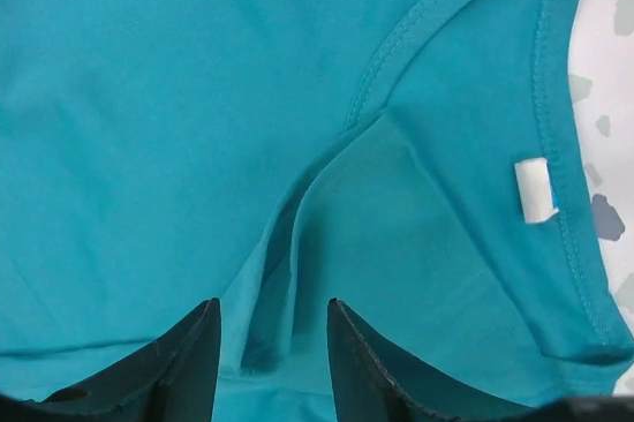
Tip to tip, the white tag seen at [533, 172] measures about 2.7 cm.
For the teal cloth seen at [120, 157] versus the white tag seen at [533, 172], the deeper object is the teal cloth.
